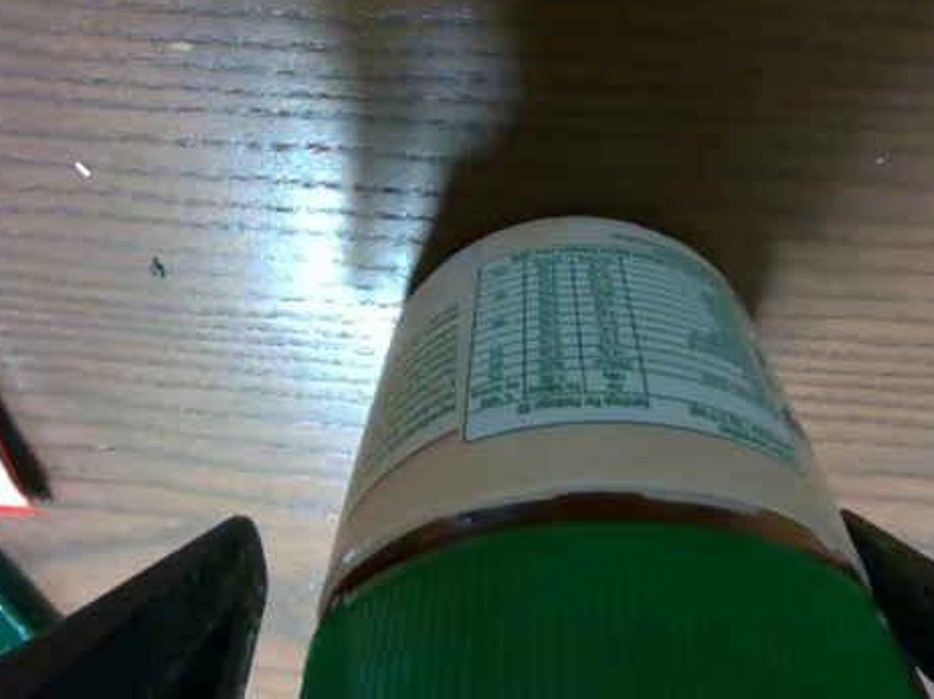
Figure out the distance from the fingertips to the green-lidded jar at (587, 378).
From the fingertips, the distance to the green-lidded jar at (587, 378) comes to 38 millimeters.
